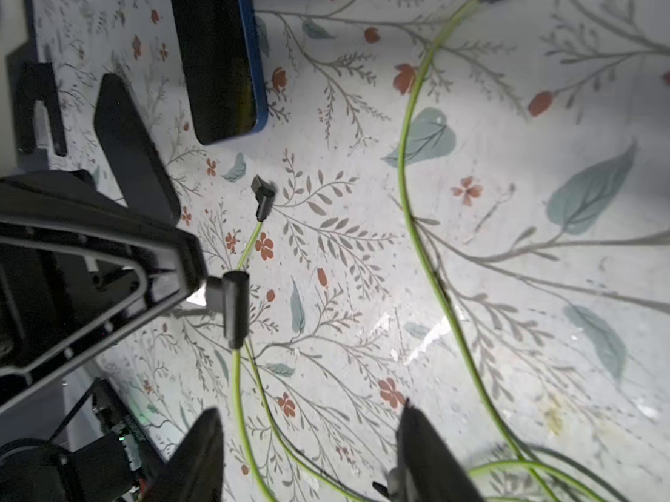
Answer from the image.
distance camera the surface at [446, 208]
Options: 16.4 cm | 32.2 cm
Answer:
16.4 cm
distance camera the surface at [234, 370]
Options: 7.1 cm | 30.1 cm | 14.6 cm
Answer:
30.1 cm
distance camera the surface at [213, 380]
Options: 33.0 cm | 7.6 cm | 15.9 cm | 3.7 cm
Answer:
33.0 cm
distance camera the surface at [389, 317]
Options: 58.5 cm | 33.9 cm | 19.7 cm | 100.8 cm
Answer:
19.7 cm
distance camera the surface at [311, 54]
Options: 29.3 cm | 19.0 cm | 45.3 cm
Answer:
19.0 cm
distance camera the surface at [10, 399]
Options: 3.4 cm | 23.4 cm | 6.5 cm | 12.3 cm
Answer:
12.3 cm
